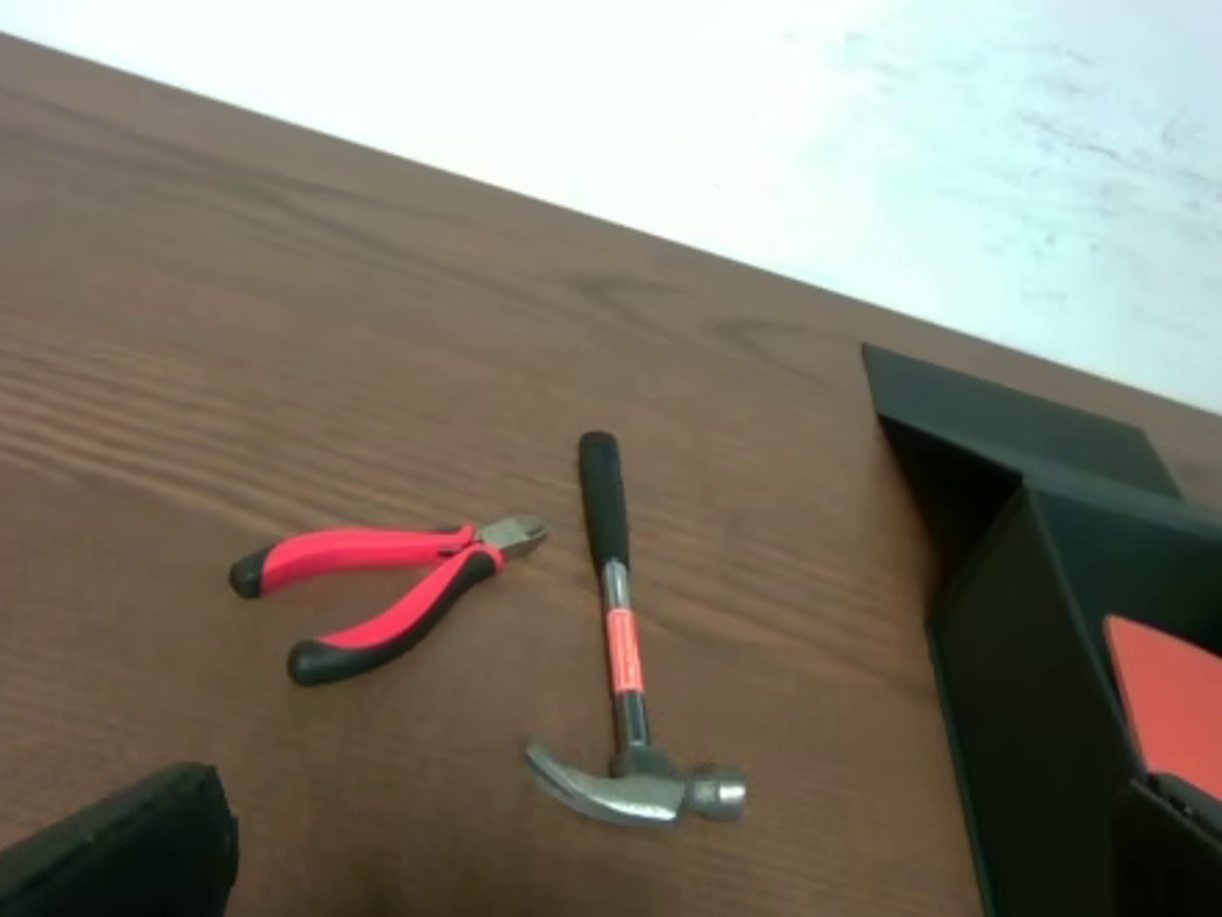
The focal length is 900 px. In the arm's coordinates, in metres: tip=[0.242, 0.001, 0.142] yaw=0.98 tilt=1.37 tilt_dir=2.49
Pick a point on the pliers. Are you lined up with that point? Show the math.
Pliers: at (466, 549)
Going straight down, the gripper lands: below the image
Offset right in the image ~ -0.033 m
Offset up in the image ~ 0.184 m
Image right, in the arm's axes = (cos(yaw), sin(yaw)) = (cos(0.98), sin(0.98)) = (0.557, 0.830)
Image up, in the arm's axes = (-sin(yaw), cos(yaw)) = (-0.830, 0.557)
Move = offset right * image right + offset up * image up = -0.033 * (0.557, 0.830) + 0.184 * (-0.830, 0.557) = (-0.171, 0.075) m
New position = tip + move = (0.242, 0.001) + (-0.171, 0.075) = (0.071, 0.076) m
Length of the move = sqrt((-0.171)**2 + 0.075**2) = 0.187 m
Lined up (within 0.02 m)? 0.187 >= 0.02, so no
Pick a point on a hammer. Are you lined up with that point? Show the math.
Hammer: at (652, 790)
Going straight down, the gripper lands: below the image
Offset right in the image ~ 0.037 m
Offset up in the image ~ 0.102 m
Image right, in the arm's axes = (cos(yaw), sin(yaw)) = (cos(0.98), sin(0.98)) = (0.557, 0.830)
Image up, in the arm's axes = (-sin(yaw), cos(yaw)) = (-0.830, 0.557)
Move = offset right * image right + offset up * image up = 0.037 * (0.557, 0.830) + 0.102 * (-0.830, 0.557) = (-0.064, 0.088) m
New position = tip + move = (0.242, 0.001) + (-0.064, 0.088) = (0.178, 0.089) m
Length of the move = sqrt((-0.064)**2 + 0.088**2) = 0.109 m
Lined up (within 0.02 m)? 0.109 >= 0.02, so no
